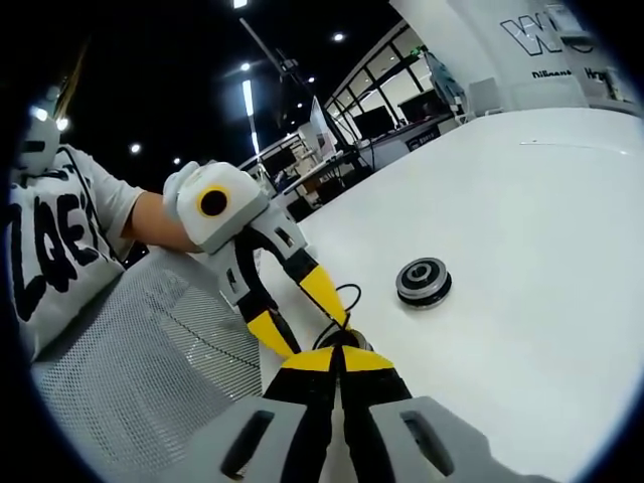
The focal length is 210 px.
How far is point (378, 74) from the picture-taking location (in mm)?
2474

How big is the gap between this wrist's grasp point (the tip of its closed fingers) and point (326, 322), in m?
0.072

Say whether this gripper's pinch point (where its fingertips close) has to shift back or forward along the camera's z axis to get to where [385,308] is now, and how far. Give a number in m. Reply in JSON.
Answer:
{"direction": "forward", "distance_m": 0.044}

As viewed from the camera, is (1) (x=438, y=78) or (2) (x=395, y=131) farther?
(2) (x=395, y=131)

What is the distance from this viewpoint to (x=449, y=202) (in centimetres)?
25.5

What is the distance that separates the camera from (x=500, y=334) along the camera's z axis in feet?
0.293

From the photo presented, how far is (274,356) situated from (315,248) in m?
0.226

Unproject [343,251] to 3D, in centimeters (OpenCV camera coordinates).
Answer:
(1.8, 0.5, 31.1)

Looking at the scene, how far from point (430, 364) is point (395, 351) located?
0.028m

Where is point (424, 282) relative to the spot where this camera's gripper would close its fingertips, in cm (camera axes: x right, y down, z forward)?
(6.3, -3.7, 1.8)

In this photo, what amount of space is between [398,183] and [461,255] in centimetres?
32.3

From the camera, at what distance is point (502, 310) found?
0.100 meters

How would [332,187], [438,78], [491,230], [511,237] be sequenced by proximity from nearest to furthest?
[511,237], [491,230], [438,78], [332,187]

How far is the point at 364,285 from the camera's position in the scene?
21.3cm

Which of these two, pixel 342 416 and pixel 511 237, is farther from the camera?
pixel 511 237

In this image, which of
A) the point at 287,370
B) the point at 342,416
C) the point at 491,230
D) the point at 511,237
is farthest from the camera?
the point at 491,230

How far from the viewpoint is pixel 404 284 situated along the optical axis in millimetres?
156

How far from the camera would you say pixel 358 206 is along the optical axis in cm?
46.1

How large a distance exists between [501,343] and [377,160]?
2.184 meters

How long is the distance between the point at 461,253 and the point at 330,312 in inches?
5.02

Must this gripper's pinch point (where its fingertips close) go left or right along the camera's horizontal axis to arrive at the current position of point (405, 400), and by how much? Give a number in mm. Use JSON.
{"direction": "right", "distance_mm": 20}

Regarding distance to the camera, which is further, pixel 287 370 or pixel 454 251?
pixel 454 251

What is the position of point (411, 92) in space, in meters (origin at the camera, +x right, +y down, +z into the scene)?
(1.129, -2.212, 2.292)

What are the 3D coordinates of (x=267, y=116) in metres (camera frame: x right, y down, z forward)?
(-1.165, -2.382, 3.223)

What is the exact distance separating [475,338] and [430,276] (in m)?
0.058

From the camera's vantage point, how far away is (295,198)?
296.9 centimetres

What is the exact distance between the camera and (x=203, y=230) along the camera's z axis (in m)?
0.156
